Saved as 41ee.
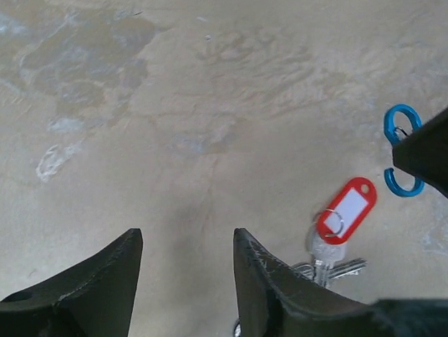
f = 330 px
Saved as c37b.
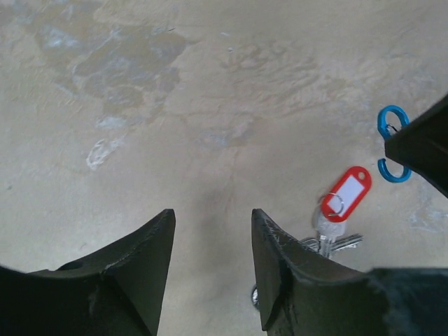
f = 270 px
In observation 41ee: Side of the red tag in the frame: right.
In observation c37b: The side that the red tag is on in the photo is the right.
